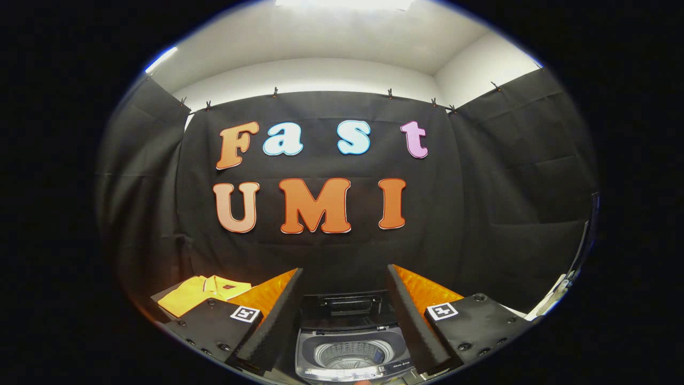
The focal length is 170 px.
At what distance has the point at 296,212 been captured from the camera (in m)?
0.85

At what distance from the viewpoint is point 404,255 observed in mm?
873

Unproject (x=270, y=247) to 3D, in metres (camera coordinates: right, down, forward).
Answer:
(-0.412, 0.322, 0.820)

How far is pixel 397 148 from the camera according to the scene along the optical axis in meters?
0.93

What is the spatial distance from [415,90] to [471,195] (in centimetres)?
109.6

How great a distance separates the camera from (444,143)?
96.0 cm

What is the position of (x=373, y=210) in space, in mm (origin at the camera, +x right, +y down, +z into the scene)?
(139, 92, 884)

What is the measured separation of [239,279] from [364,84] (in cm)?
180.6

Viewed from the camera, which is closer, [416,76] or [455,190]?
[455,190]

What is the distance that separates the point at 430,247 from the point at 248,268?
42.69 inches

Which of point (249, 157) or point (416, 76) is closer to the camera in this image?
point (249, 157)

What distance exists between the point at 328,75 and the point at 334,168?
3.174 ft

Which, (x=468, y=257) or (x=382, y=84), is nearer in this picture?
(x=468, y=257)

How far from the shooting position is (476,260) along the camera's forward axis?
0.78 m

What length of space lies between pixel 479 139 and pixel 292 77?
1.47m

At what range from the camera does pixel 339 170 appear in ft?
2.90

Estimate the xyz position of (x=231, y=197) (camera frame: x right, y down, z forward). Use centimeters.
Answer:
(-65.9, 1.3, 82.4)

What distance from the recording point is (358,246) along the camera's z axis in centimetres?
86.0

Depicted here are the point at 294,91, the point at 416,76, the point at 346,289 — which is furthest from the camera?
the point at 416,76

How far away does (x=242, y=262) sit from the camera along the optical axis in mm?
797

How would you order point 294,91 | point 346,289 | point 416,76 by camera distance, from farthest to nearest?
point 416,76
point 294,91
point 346,289

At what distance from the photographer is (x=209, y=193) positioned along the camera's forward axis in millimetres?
807

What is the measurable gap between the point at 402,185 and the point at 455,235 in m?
0.52
